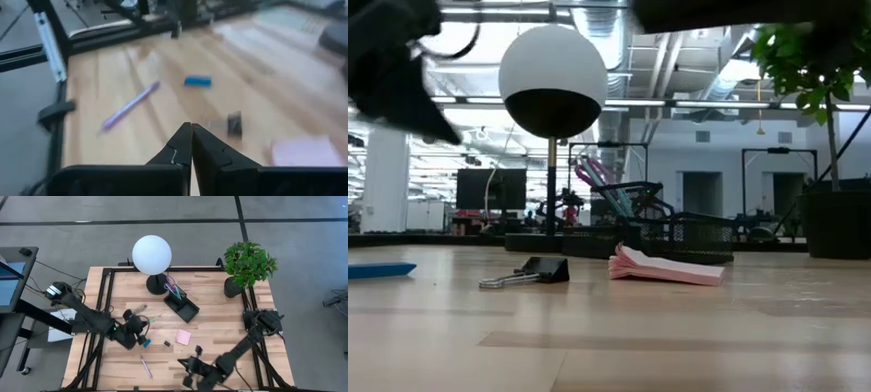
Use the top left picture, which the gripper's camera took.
**The pen near column 130, row 105, relative to the gripper: left side or right side?**
Left.

**Estimate how much forward motion is left before the fingertips come level with the clip near column 233, row 124.**
13 centimetres.

**If the end effector travels 10 centimetres straight along where it's pointed, does it stop short of the block near column 196, row 81? (yes/no)**
Yes.

**Is the clip near column 233, row 124 further left than the gripper is? (yes/no)**
No.

**Compute the distance along the gripper's forward axis from the finger tips to the pen near column 130, row 105.**
18 centimetres.

**Quick one: lateral offset from the jaws to the block near column 196, row 81?**
Right: 3 centimetres.

